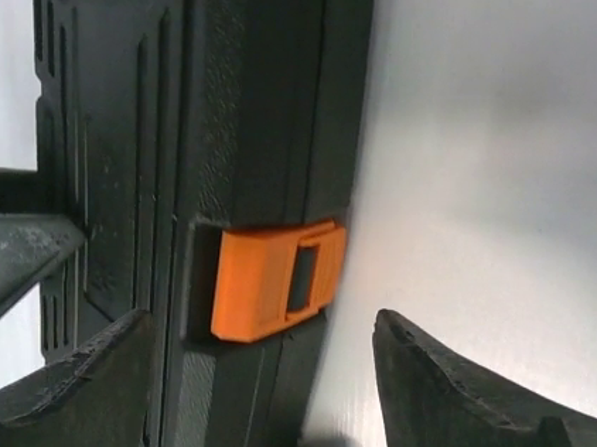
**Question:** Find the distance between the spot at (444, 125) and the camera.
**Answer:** approx. 18.1 cm

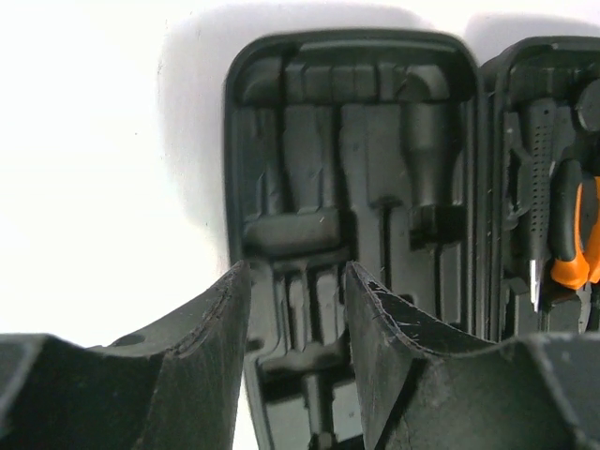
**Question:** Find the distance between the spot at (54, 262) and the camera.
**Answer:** approx. 17.3 cm

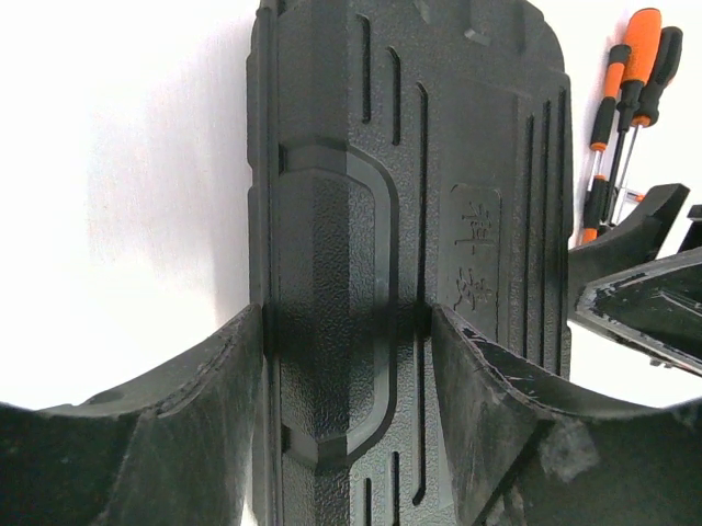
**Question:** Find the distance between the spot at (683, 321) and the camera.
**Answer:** approx. 17.5 cm

